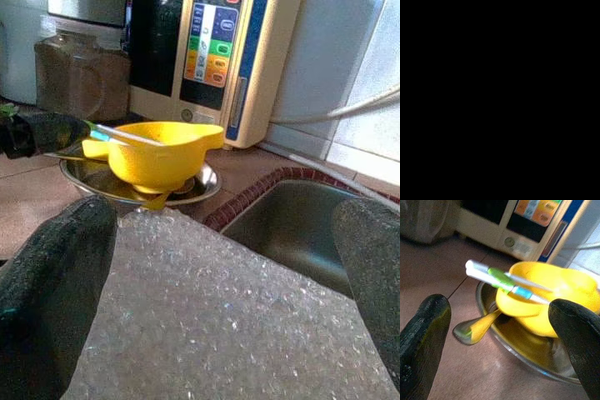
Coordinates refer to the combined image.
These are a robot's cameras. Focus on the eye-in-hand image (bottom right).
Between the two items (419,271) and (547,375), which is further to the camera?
(419,271)

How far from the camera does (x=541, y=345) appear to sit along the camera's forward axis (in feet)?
0.61

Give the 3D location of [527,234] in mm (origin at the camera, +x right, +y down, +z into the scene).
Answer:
(50, -122, 313)

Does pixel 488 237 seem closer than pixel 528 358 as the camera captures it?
No

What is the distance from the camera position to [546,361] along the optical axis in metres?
0.17

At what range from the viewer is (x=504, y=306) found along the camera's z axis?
14.6 cm

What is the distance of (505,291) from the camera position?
13.9cm

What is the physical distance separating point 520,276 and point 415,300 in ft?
0.40

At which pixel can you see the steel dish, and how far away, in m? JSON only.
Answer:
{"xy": [525, 360], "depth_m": 0.130}

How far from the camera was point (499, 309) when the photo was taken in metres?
0.15

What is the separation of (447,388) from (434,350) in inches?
2.20

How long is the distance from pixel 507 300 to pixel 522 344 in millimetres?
58

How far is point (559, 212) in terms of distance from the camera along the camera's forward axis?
11.44 inches

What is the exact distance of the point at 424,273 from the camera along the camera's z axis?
0.20 m

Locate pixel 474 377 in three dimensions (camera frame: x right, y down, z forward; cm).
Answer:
(-2.0, 5.9, 12.6)

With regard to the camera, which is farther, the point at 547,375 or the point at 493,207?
the point at 493,207

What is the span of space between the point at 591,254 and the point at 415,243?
0.45 metres

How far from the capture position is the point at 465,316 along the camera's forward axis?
0.571 ft
